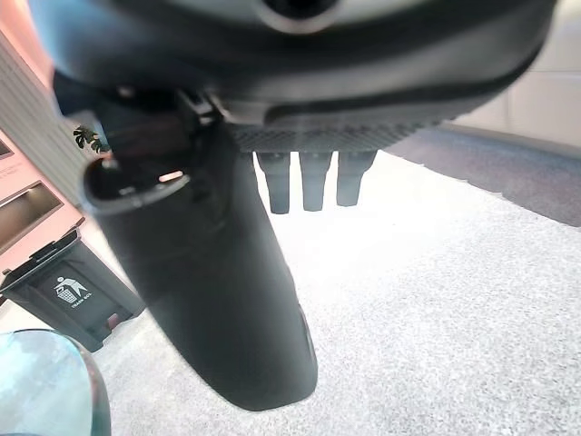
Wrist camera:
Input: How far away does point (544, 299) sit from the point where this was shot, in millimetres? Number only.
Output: 410
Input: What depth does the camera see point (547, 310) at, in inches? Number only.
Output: 16
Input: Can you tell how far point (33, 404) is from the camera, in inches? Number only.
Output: 8
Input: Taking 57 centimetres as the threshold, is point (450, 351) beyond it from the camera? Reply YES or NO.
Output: NO
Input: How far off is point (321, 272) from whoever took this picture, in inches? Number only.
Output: 28
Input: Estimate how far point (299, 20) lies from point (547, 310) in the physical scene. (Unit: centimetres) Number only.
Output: 54
